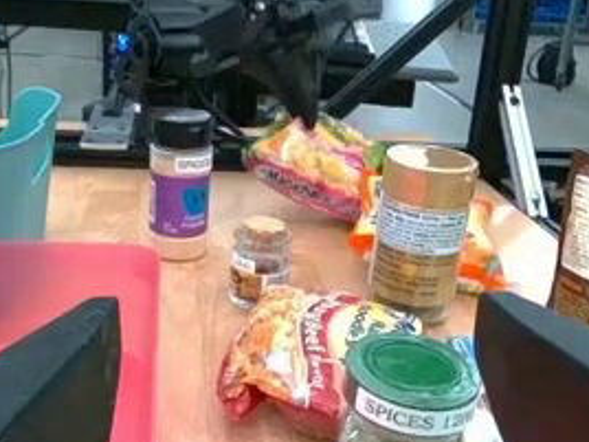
**Question:** Looking at this photo's reflection in a mirror, which side of the picture is the spice jar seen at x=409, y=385 on, right or left?
**Answer:** left

**Question:** Turning the picture 90 degrees anticlockwise into portrait, which half would hold the spice jar, the top or bottom?
**Answer:** top

